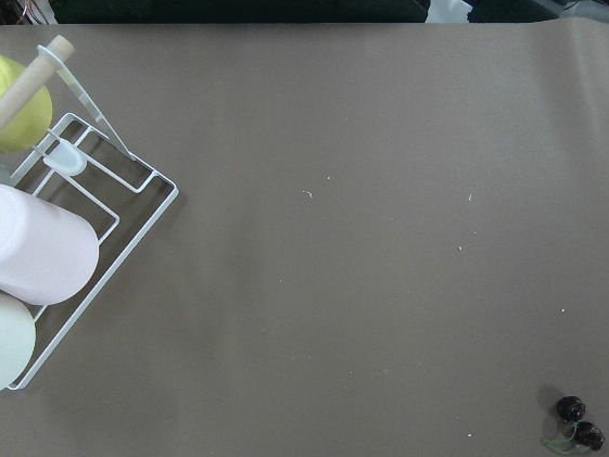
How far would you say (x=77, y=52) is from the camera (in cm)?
52.4

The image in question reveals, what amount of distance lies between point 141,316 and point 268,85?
0.866ft

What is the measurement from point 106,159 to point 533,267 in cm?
43.5

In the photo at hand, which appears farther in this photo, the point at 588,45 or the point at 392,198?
the point at 588,45

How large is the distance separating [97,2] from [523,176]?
468mm

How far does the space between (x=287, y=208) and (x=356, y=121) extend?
4.73 inches

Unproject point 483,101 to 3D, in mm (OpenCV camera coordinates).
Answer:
(192, -136, 544)

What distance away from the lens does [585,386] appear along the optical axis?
1.560ft

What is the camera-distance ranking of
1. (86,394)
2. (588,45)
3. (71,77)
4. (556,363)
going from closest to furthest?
(71,77)
(86,394)
(556,363)
(588,45)

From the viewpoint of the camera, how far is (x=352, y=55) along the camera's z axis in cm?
54.6

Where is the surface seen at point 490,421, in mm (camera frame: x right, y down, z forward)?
(172, 179, 461)

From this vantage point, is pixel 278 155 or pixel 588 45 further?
pixel 588 45

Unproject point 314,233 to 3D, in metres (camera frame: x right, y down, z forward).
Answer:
(0.010, 0.005, 0.494)

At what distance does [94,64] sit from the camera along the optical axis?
52.2cm

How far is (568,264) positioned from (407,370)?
0.199m

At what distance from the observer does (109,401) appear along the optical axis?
44.3cm

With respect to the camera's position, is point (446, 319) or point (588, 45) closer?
point (446, 319)

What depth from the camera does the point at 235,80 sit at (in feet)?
1.735

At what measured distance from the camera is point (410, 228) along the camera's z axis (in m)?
0.503

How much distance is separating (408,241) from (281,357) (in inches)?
6.59

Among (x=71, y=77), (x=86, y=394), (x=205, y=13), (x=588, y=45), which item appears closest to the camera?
(x=71, y=77)

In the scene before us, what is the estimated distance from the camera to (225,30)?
0.542 m

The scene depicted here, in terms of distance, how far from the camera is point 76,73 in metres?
0.518
